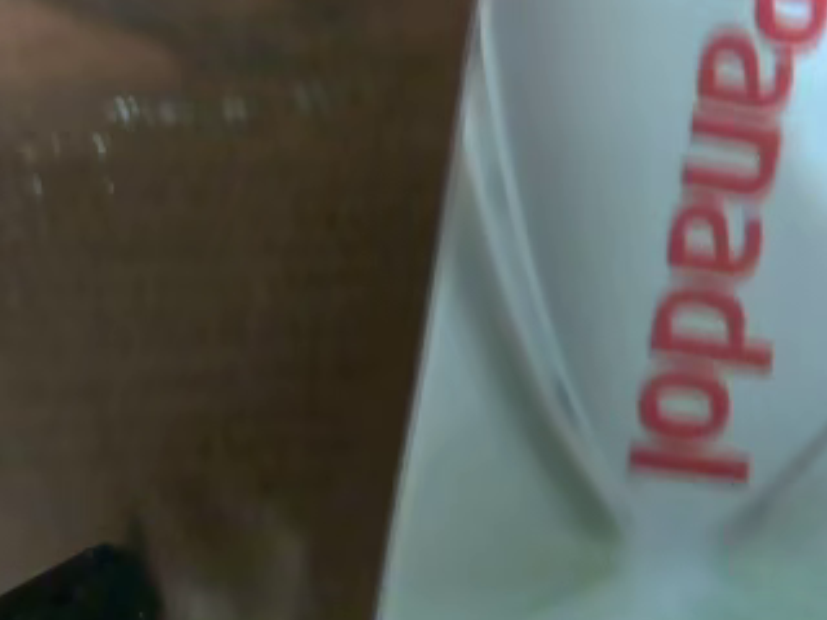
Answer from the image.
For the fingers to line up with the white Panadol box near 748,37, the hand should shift nineteen millimetres right.
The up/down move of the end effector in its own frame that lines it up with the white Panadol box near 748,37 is sixty millimetres up.
